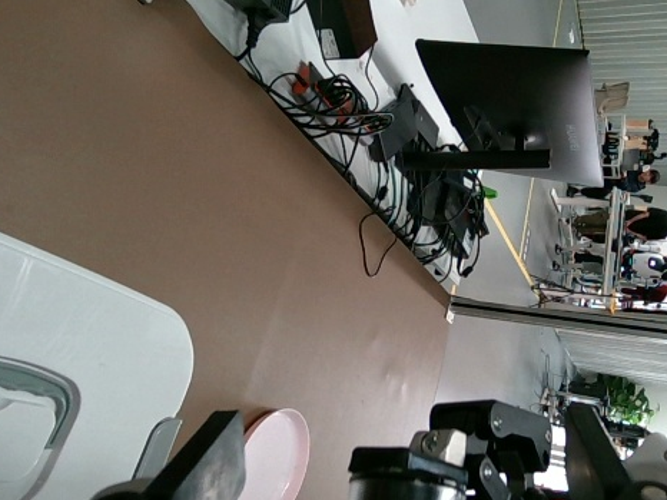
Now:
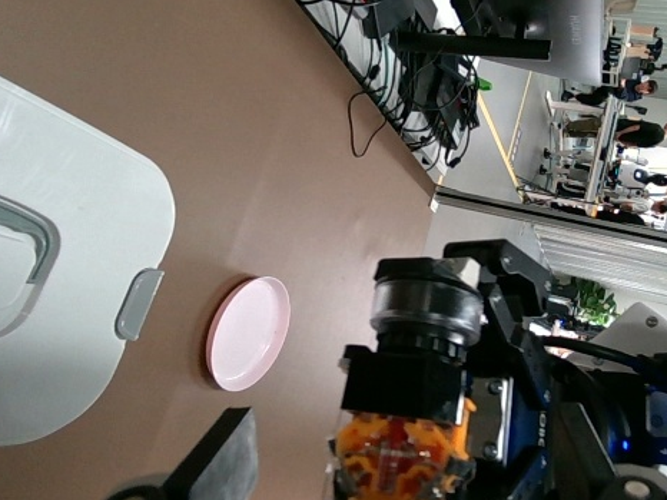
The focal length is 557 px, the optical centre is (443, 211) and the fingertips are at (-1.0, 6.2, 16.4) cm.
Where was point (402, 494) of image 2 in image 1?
out of view
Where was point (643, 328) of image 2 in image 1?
[662, 464]
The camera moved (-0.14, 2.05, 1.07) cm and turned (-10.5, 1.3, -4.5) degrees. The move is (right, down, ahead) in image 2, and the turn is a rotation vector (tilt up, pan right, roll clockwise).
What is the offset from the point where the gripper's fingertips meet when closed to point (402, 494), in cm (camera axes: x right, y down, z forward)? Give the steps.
Same point in image 1: out of view, so can't triangulate
Estimated depth: about 14.8 cm
Right of the camera = (x - centre x) * depth / focal length = (402 - 443) * 14.8 / 557 = -1.1 cm
Down from the camera = (y - centre y) * depth / focal length = (494 - 211) * 14.8 / 557 = 7.5 cm
Offset = (right, down, depth) - fingertips = (-1.1, 7.5, 14.8) - (-1.0, 6.2, 16.4) = (-0.1, 1.3, -1.6) cm
If I closed now, would that point be between the fingertips? maybe
